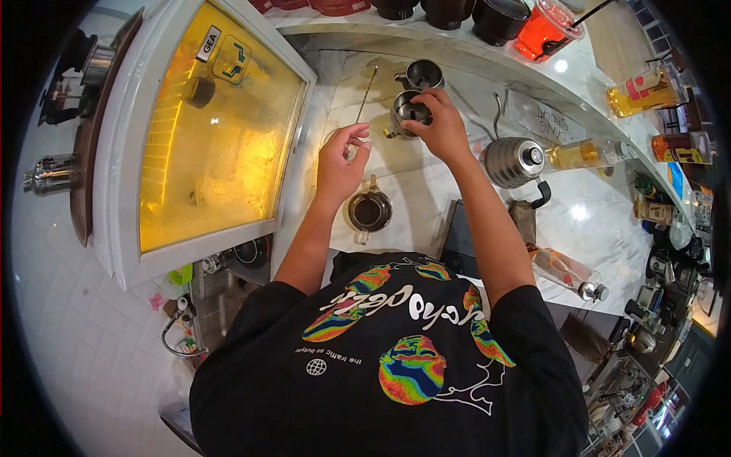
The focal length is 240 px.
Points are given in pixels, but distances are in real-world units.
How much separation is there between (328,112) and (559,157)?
0.650 meters

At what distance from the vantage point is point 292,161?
567 mm

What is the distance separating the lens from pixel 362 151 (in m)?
0.368

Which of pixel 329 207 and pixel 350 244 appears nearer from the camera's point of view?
pixel 329 207

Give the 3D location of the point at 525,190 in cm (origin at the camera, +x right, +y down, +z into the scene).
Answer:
(41.7, -12.7, 52.5)

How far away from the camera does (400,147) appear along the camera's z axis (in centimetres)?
54.8

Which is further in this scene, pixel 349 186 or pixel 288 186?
pixel 288 186

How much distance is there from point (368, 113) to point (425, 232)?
341 millimetres

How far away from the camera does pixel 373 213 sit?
0.575 metres

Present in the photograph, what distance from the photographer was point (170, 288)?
2.128 ft

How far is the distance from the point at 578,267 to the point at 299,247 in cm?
64.1

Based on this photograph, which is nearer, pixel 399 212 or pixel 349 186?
pixel 349 186

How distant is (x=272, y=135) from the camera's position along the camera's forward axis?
1.471 feet

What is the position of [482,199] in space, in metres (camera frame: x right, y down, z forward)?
(0.173, -0.058, 0.333)

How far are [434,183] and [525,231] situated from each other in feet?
0.884

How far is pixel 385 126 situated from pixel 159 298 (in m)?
1.018

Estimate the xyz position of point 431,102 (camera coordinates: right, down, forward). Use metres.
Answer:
(0.103, -0.230, 0.344)

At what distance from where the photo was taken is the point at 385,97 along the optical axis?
52.7 centimetres

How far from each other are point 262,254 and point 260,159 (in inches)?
11.76

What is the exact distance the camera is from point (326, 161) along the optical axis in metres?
0.359

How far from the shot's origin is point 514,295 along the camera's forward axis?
297 millimetres
